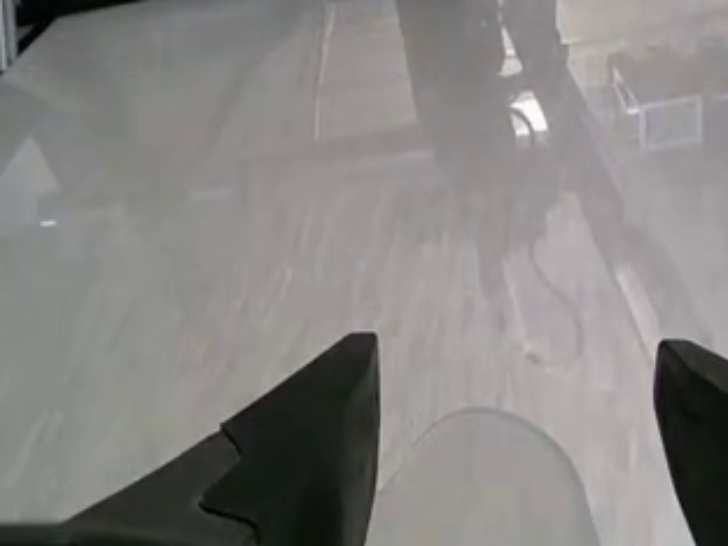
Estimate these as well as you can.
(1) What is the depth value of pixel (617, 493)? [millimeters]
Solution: about 210 millimeters
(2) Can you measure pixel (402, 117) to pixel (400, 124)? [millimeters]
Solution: about 6 millimeters
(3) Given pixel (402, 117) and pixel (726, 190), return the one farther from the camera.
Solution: pixel (402, 117)
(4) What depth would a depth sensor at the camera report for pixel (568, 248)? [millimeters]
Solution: about 290 millimeters
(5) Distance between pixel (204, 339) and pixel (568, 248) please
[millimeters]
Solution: about 145 millimeters
